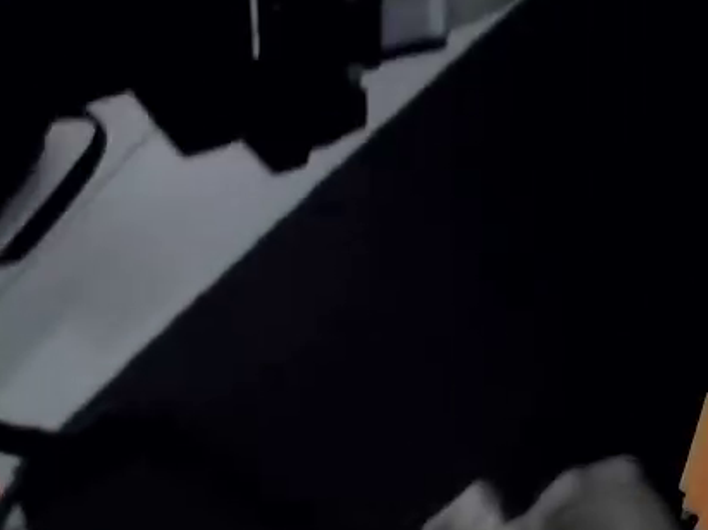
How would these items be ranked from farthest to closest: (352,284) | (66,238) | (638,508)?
(66,238) > (352,284) > (638,508)

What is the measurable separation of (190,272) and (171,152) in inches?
4.58

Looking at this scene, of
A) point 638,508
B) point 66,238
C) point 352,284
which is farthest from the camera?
point 66,238

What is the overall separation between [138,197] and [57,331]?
4.51 inches

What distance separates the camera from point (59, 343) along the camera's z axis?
25.88 inches

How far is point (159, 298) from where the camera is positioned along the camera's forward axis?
0.61 metres

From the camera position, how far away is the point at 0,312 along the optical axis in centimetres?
72.2

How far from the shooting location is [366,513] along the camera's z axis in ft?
1.44

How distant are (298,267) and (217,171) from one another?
13.1cm

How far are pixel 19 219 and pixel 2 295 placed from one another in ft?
0.24

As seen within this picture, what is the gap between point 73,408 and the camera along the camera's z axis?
61.6 cm

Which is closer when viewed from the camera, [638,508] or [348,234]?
[638,508]

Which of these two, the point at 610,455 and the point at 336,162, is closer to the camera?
the point at 610,455

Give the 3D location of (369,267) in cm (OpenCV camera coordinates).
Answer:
(0.8, 0.1, 50.7)

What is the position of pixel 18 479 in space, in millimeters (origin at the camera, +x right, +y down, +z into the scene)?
(-223, 143, 587)

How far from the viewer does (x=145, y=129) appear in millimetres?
712

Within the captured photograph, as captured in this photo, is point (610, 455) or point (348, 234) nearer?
point (610, 455)

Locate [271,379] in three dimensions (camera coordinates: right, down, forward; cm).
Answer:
(-4.4, 6.1, 51.0)

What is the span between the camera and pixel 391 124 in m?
0.55

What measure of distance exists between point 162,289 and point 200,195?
0.230ft

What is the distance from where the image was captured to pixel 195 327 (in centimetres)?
56.3

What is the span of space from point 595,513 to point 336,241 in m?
0.23

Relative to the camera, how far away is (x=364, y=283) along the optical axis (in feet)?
1.65
